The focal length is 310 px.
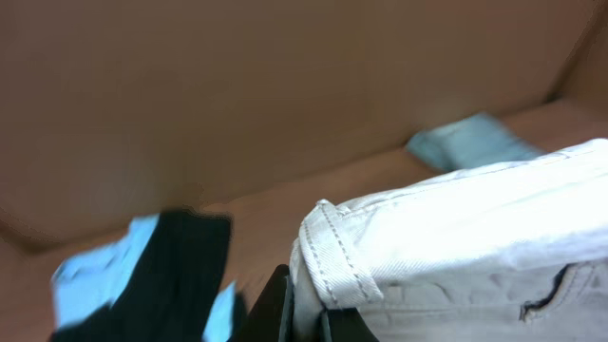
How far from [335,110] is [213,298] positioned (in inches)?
18.93

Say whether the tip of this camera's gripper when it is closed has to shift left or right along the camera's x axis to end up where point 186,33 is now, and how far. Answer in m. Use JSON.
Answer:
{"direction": "left", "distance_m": 0.189}

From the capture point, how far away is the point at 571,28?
76.7 cm

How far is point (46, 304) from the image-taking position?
0.653 m

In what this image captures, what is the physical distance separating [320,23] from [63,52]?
0.410m

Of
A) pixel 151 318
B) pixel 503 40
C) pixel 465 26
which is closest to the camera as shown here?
pixel 151 318

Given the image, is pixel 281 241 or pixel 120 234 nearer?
pixel 281 241

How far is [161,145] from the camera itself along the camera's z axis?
640 mm

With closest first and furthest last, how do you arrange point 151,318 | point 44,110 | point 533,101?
point 44,110
point 151,318
point 533,101

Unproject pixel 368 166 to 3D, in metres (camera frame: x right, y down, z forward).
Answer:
(0.172, -0.014, 0.843)

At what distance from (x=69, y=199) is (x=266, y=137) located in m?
0.454

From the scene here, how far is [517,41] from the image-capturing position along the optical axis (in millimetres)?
740

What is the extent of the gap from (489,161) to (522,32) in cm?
31.6

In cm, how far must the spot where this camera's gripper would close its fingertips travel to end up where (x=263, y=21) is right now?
51.5

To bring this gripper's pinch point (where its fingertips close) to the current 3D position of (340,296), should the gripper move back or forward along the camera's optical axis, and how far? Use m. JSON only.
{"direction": "back", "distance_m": 0.027}

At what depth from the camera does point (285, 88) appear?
630 millimetres

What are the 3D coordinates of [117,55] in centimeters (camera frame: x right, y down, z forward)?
(-29.7, -18.4, 48.4)

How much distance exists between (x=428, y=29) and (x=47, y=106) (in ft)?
2.380

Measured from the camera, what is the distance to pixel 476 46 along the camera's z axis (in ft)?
2.333

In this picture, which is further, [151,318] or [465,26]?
[465,26]

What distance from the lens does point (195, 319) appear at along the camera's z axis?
1.877 ft

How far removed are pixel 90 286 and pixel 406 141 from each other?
85.3 centimetres

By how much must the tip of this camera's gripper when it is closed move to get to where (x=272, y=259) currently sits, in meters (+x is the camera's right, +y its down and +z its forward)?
(-0.071, 0.158, 0.579)

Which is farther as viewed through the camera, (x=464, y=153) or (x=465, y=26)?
(x=464, y=153)

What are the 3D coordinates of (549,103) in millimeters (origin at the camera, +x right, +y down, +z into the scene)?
(765, -216, 955)

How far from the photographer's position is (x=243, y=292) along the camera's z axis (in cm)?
62.8

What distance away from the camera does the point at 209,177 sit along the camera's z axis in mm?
748
